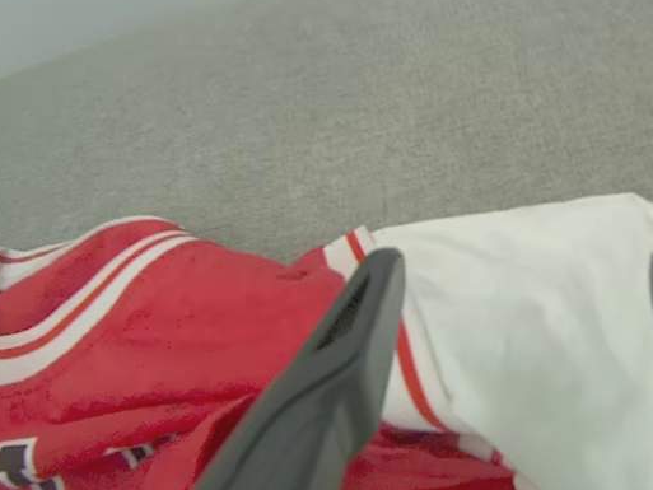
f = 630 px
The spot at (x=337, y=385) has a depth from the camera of 0.085 metres.
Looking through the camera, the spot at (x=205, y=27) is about 0.425 metres away.
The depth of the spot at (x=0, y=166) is 0.404 metres.
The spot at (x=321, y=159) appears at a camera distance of 0.286 metres.
